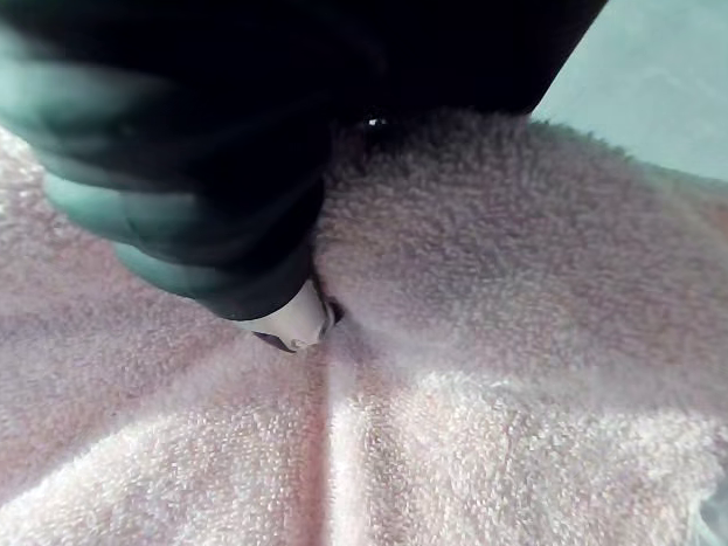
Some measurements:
the surface at (x=272, y=215) vs the surface at (x=265, y=451), which is further away
Answer: The surface at (x=265, y=451)
How far apart, point to point, are the surface at (x=226, y=422) and the surface at (x=272, y=215)? No need to be exact.
Answer: ~0.07 m
Could you estimate how far the surface at (x=358, y=386) is from the camera? No need to be exact.
Answer: ~0.10 m
what is distance of the surface at (x=226, y=422) to the camera
No need to be exact.
Answer: ~0.10 m
The surface at (x=272, y=413) is how far from the camera? No need to be exact.
Answer: ~0.10 m
